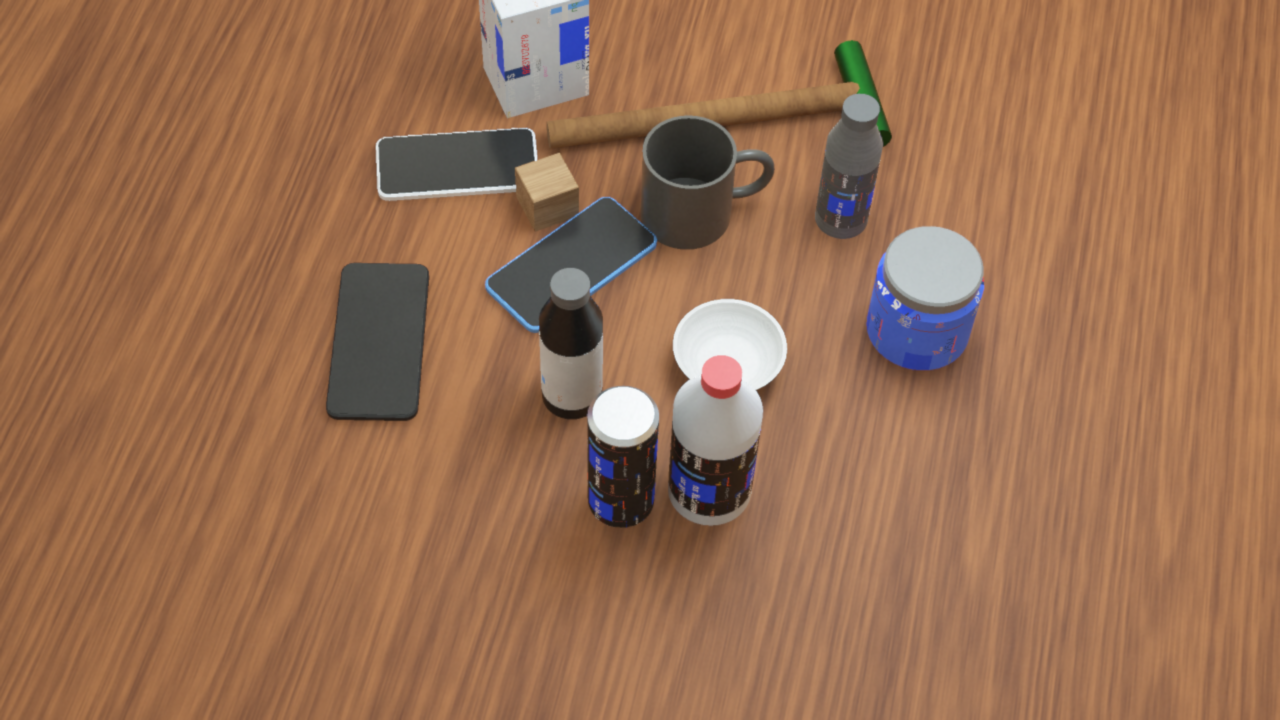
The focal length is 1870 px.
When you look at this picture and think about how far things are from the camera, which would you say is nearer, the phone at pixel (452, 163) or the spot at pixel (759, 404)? Of the phone at pixel (452, 163) and the spot at pixel (759, 404), nearest the camera position is the spot at pixel (759, 404).
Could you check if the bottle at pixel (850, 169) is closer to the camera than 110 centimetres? no
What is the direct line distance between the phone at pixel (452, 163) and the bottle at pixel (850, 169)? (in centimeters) Taking depth into account, the phone at pixel (452, 163) and the bottle at pixel (850, 169) are 36 centimetres apart.
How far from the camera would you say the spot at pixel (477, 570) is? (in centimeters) The spot at pixel (477, 570) sits 146 centimetres from the camera.
